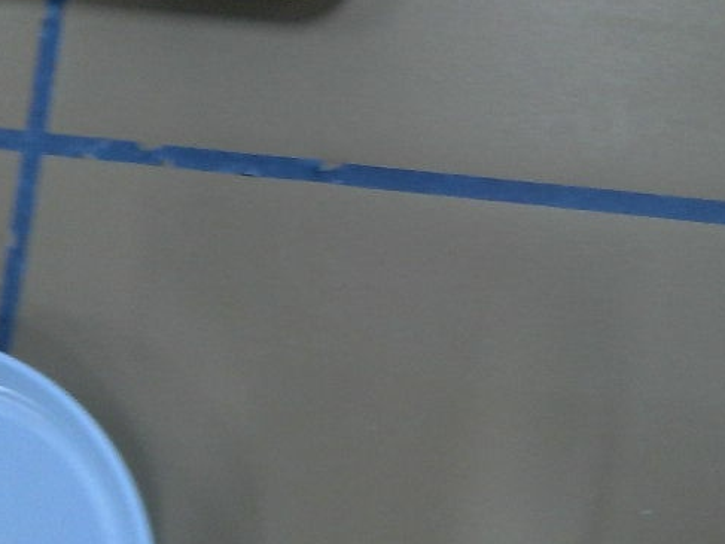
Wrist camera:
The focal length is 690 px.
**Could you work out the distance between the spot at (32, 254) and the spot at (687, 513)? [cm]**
29.7 cm

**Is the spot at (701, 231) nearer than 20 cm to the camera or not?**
nope

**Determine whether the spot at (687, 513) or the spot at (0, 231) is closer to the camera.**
the spot at (687, 513)

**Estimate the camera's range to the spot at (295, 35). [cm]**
30.9 cm

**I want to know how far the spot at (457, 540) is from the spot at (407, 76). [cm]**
19.6 cm

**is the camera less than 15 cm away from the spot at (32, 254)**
nope

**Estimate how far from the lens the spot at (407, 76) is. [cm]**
30.1 cm

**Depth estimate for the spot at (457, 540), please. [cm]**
27.6 cm

